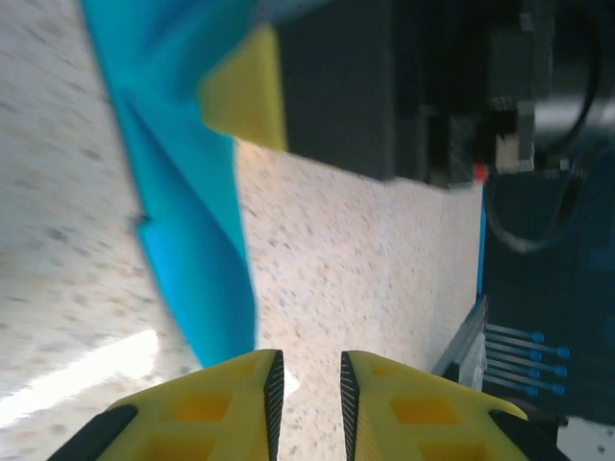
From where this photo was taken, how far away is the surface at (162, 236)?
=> 136 millimeters.
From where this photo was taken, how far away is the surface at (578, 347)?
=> 623 millimeters.
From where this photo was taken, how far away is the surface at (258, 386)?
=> 69 millimeters.
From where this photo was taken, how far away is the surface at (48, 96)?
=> 104 millimeters.
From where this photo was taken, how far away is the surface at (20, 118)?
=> 100 millimeters.
